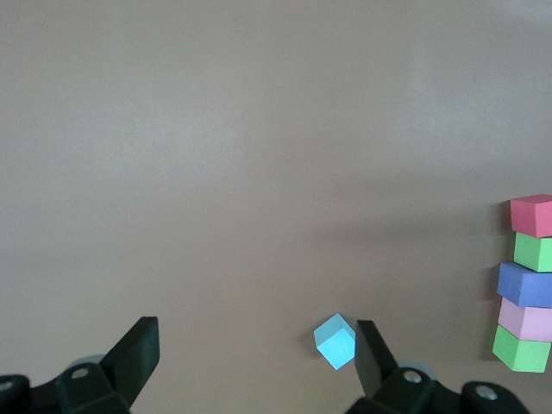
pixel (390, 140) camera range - 59.9 centimetres.
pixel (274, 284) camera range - 64.4 centimetres.
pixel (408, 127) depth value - 59.5 centimetres.
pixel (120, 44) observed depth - 57.4 centimetres.
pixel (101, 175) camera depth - 61.1 centimetres.
